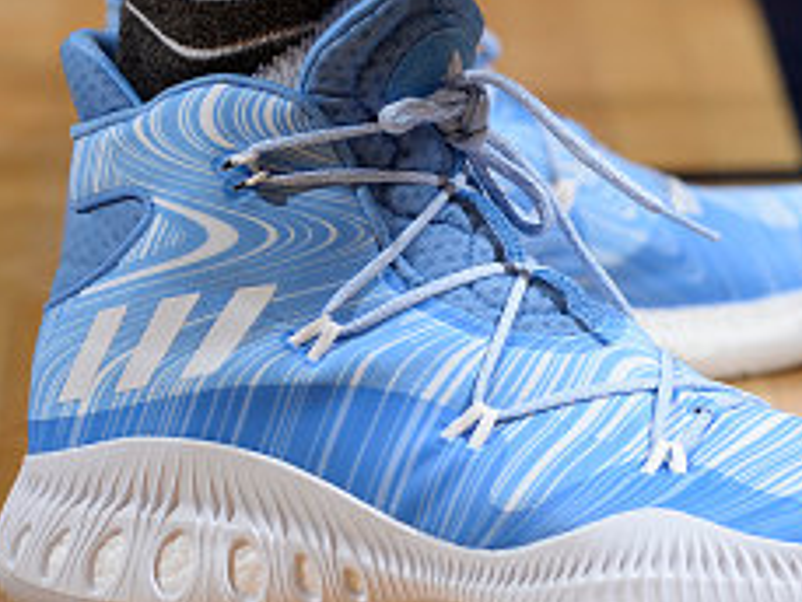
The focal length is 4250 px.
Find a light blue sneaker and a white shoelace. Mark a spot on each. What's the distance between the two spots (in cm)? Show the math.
Light blue sneaker: at (422, 397), depth ~ 126.6 cm
White shoelace: at (471, 190), depth ~ 130.1 cm
Offset in the image plane ~ 6.4 cm
Depth offset = 130.1 - 126.6 = 3.5 cm
Straight-line distance = sqrt(offset in the image plane**2 + depth offset**2) = sqrt(6.4**2 + 3.5**2) = 7.3 cm
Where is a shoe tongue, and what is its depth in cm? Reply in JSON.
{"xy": [401, 71], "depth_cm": 126.3}
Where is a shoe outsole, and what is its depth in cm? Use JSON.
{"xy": [432, 586], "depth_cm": 126.1}
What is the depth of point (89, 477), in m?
1.281
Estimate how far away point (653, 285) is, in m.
1.454
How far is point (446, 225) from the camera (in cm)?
129.7
